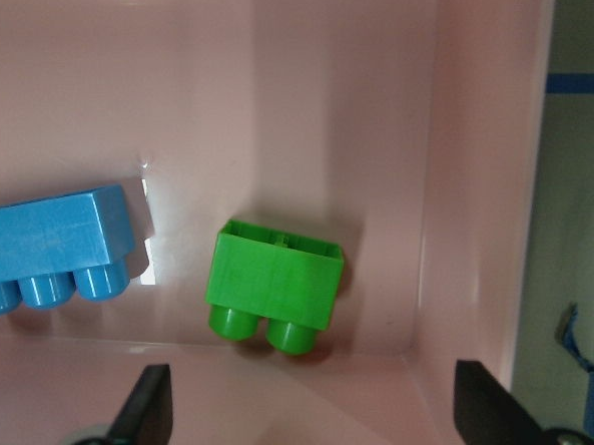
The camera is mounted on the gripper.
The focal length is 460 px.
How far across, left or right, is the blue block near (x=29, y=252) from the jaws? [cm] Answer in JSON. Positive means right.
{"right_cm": -13.7}

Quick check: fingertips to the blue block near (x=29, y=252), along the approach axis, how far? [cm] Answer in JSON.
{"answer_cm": 7.8}

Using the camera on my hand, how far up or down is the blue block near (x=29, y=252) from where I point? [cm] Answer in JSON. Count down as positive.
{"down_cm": -2.8}

